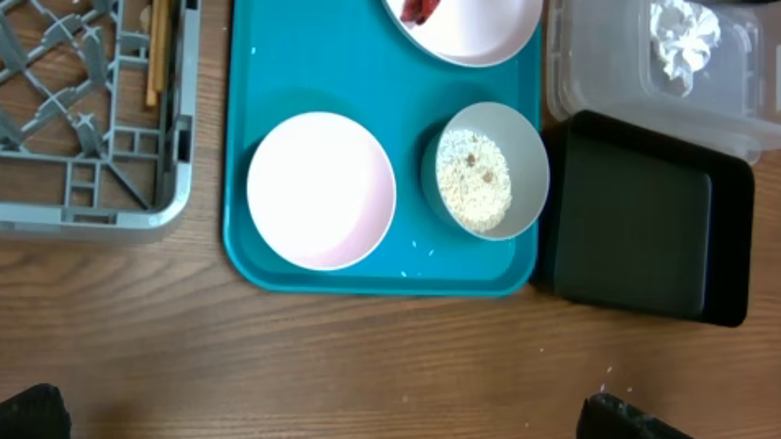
Q: tcp to the bowl at pixel [320, 182] along the approach axis, how far
A: 33.3 cm.
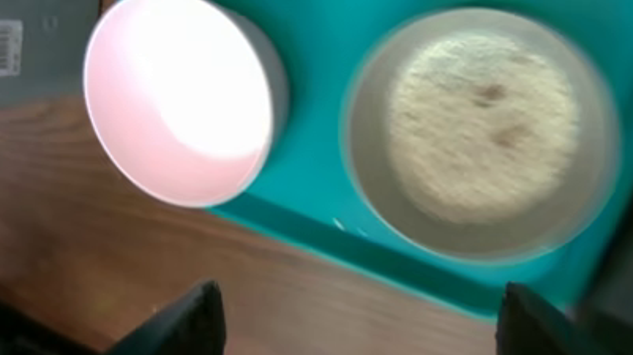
Q: tcp to the bowl at pixel [185, 89] along the approach axis, how far
A: 21.2 cm.
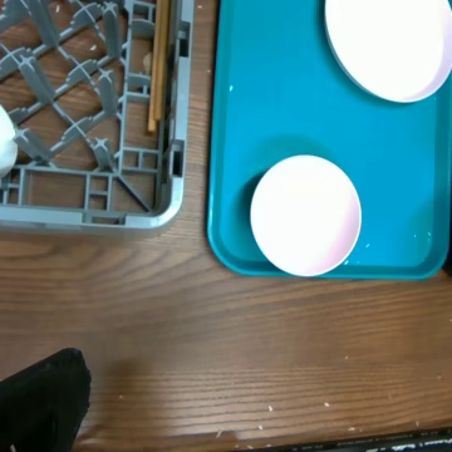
Q: tcp to the bowl at pixel [304, 205] along the approach axis, how far
A: 32.9 cm.
